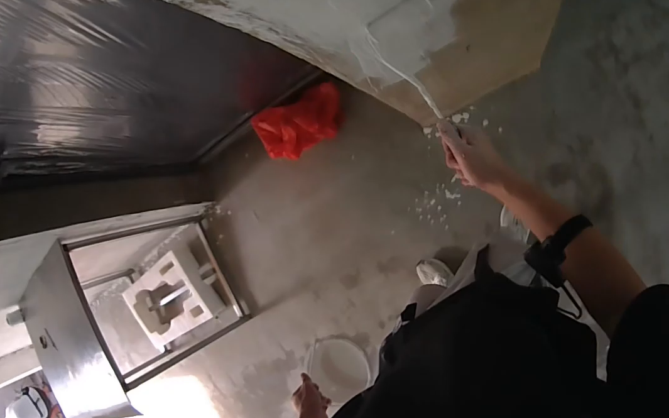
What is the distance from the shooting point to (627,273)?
0.352m

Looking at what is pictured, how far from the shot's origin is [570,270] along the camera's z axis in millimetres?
406

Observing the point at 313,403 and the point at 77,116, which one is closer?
the point at 313,403

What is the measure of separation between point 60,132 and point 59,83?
0.872ft

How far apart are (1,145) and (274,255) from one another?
126.3cm

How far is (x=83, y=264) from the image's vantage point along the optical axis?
5.186 feet

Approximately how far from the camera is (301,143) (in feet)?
5.077

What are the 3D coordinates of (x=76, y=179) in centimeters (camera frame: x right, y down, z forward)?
(-91.5, -13.0, 114.9)

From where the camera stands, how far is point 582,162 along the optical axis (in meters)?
1.203

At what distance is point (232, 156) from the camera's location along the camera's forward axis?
1.788 metres

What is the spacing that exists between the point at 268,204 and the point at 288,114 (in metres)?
0.462

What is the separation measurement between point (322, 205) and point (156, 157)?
2.425 feet

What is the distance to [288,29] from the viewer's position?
1.476ft

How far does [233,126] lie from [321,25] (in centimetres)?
122.1

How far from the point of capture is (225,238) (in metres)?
1.875

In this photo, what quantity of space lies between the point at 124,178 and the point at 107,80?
55.1 centimetres

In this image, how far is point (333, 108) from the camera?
1.498 meters

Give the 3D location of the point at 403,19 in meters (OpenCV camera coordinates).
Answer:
(0.104, -0.296, 0.541)

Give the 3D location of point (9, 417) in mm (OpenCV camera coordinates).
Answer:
(-3908, 2310, 2828)
